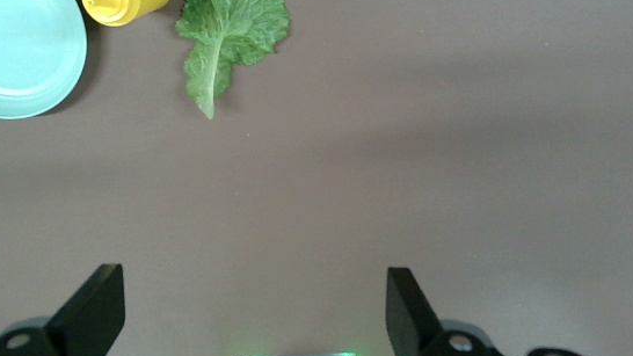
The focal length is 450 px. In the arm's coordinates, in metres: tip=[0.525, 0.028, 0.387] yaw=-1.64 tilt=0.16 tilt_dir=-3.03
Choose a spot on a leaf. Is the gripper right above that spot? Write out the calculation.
Leaf: pixel (235, 14)
Going straight down, the gripper lands at: (266, 75)
Error right in the picture ≈ -0.033 m
Error up in the picture ≈ 0.073 m
Picture right, in the arm's axes = (cos(yaw), sin(yaw)) = (cos(-1.64), sin(-1.64)) = (-0.069, -0.998)
Picture up, in the arm's axes = (-sin(yaw), cos(yaw)) = (0.998, -0.069)
Move = error right * picture right + error up * picture up = -0.033 * (-0.069, -0.998) + 0.073 * (0.998, -0.069) = (0.075, 0.028) m
Target = tip + move = (0.525, 0.028) + (0.075, 0.028) = (0.600, 0.056) m
Distance to move = sqrt(0.075^2 + 0.028^2) = 0.080 m
Lined up (within 0.02 m)? 0.080 >= 0.02, so no
